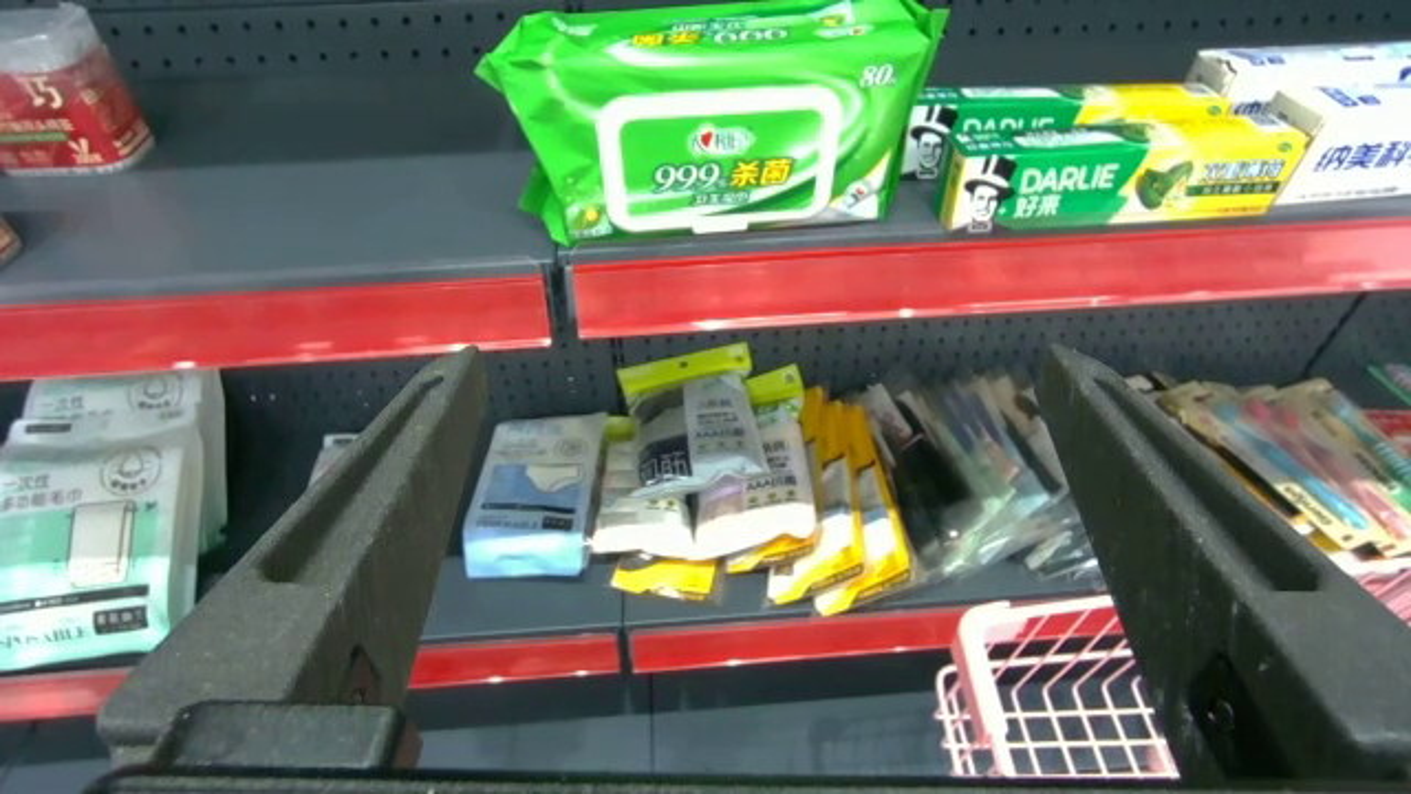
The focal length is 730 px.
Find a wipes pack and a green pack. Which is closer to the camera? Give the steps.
Wipes pack: pixel (100, 473), depth ≈ 64.6 cm
Green pack: pixel (713, 113), depth ≈ 32.6 cm
Comparison: 32.6 < 64.6
Answer: green pack
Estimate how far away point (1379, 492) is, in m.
0.738
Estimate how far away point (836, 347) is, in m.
0.798
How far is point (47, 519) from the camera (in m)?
0.612
